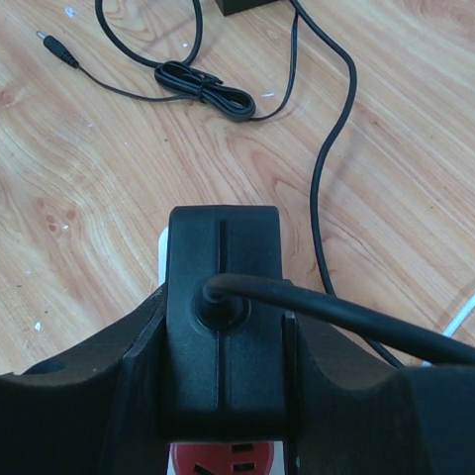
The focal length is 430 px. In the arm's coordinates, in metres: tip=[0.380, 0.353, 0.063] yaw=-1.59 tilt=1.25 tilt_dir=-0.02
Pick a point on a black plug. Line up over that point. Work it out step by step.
Black plug: at (53, 45)
Where the gripper would land: (229, 291)
Gap right in the image ≈ -0.104 m
Gap up in the image ≈ 0.154 m
Image right, in the arm's axes = (cos(yaw), sin(yaw)) = (cos(-1.59), sin(-1.59)) = (-0.019, -1.000)
Image up, in the arm's axes = (-sin(yaw), cos(yaw)) = (1.000, -0.019)
Move = gap right · image right + gap up · image up = -0.104 · (-0.019, -1.000) + 0.154 · (1.000, -0.019) = (0.156, 0.101) m
Goal = tip + move = (0.380, 0.353) + (0.156, 0.101) = (0.536, 0.454) m
Length of the move = √(0.156² + 0.101²) = 0.186 m
Already lined up (within 0.02 m)? 0.186 ≥ 0.02, so no
